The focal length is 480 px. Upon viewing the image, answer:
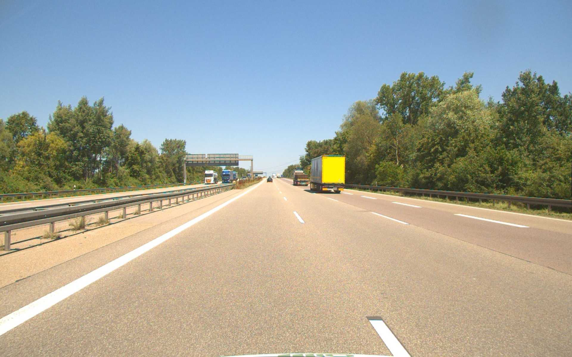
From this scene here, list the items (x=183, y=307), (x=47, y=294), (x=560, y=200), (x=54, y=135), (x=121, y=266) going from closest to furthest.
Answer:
1. (x=183, y=307)
2. (x=47, y=294)
3. (x=121, y=266)
4. (x=560, y=200)
5. (x=54, y=135)

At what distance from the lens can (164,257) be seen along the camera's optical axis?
365 inches

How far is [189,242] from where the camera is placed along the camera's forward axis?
37.7 ft

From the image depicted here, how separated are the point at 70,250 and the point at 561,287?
29.7ft

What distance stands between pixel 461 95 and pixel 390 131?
22.8 metres

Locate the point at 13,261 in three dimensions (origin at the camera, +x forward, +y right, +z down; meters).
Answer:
(8.84, -5.10, 1.51)

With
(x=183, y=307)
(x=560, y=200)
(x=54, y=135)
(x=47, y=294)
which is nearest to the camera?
(x=183, y=307)

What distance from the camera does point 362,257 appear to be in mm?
9460

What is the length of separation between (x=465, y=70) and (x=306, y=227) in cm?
4308

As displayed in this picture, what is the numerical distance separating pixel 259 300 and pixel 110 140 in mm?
75197

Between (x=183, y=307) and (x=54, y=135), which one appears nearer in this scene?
(x=183, y=307)

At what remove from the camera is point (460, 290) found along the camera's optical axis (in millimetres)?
6781

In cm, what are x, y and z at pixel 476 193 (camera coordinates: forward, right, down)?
(3150, 1219, 114)

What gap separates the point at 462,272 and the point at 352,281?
2.08 m

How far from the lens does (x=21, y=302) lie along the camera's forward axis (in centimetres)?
588

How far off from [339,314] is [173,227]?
34.1 ft

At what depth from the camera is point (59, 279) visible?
7.22 meters

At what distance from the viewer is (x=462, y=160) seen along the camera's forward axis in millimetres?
40671

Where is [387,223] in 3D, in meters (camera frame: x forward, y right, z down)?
(17.03, 3.42, 1.63)

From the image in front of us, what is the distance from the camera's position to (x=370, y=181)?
242ft

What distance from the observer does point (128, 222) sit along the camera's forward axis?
16.5 meters

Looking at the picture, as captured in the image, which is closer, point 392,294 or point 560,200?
point 392,294

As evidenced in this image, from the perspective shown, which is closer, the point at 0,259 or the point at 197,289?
the point at 197,289
